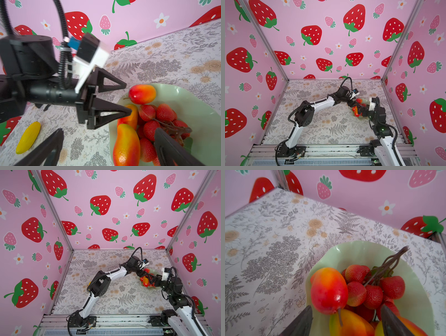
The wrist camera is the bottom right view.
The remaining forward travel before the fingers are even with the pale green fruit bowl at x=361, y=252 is 13.2 centimetres.
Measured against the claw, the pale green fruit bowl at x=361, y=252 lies right.
